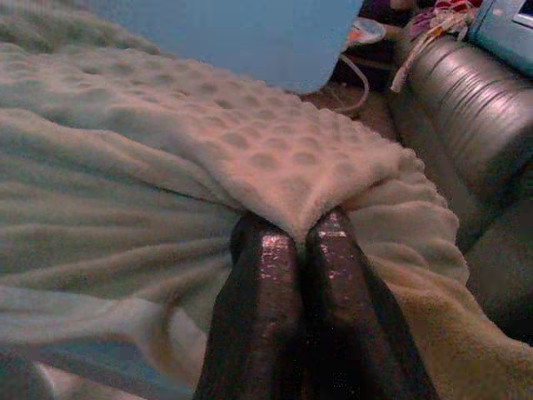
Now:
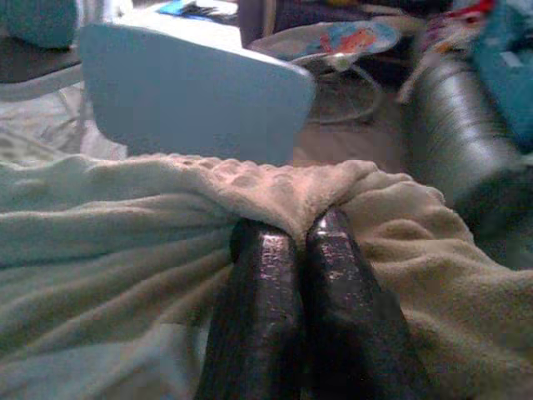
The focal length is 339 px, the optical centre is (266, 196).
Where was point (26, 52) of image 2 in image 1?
out of view
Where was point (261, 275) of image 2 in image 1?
on the gripper
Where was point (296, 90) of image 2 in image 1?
out of view
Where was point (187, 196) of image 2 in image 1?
moved
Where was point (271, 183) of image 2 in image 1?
moved
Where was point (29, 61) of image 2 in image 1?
out of view
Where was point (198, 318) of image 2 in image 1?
on the gripper
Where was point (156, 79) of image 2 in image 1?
out of view
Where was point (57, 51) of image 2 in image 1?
out of view
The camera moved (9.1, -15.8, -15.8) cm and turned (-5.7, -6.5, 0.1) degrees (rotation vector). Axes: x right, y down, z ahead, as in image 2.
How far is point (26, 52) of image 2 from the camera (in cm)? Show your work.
Same point in image 1: out of view, so can't triangulate
Depth ≈ 90.7 cm
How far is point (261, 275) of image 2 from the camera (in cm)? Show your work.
Same point in image 1: it moves with the camera, so can't triangulate
Depth ≈ 6.2 cm
